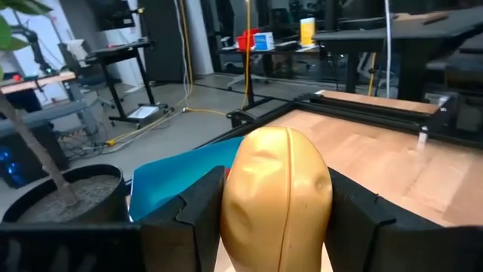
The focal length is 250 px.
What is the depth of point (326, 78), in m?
3.633
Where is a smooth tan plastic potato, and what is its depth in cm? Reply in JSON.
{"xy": [277, 198], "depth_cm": 7.0}
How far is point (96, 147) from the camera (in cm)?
278.7
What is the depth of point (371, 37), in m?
0.795
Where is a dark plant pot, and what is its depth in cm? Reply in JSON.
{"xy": [64, 197], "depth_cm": 27.8}
